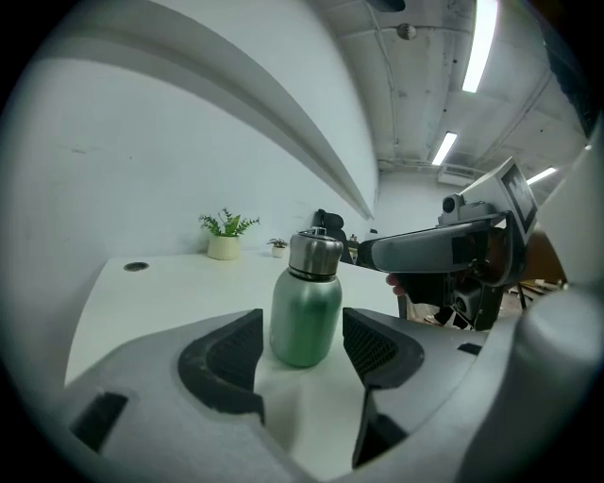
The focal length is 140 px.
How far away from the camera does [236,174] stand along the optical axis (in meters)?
0.533

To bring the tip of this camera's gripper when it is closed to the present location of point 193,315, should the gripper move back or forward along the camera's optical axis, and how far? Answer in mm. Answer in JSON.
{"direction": "forward", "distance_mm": 59}

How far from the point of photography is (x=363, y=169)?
1.873m

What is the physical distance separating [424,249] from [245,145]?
2.295ft

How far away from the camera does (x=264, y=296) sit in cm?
27.3

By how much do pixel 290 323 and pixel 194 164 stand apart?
557mm

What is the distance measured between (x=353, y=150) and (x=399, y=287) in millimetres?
1622

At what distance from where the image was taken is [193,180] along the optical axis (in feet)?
1.309

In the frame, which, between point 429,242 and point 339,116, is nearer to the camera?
point 429,242

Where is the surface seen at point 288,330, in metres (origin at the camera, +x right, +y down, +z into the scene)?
(-0.012, 0.083, 0.118)

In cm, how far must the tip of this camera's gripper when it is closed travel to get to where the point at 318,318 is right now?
1.7

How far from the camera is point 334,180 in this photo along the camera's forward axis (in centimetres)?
141.5

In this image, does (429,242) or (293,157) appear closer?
(429,242)

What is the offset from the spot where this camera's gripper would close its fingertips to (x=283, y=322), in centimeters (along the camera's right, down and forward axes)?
(-2.4, 2.2, 1.0)

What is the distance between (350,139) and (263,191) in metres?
1.152

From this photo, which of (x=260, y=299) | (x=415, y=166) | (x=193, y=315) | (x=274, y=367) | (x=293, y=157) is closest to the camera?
(x=274, y=367)

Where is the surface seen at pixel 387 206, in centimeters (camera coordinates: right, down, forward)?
(273.3, -110.2, 405.9)

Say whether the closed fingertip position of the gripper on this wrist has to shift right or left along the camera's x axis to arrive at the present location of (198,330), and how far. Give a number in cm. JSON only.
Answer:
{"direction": "left", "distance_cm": 5.4}

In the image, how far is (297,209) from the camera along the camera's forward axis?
0.956 metres

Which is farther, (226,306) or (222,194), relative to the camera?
(222,194)

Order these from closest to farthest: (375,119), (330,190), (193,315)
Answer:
(193,315) → (330,190) → (375,119)

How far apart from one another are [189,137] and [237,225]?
0.363 metres

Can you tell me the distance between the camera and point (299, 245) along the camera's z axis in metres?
0.126

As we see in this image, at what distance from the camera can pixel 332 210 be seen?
1514 millimetres

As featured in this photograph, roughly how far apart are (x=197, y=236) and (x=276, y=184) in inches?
18.74

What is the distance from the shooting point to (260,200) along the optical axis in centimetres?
67.0

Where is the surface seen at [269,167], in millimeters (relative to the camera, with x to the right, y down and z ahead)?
(-164, -378, 676)
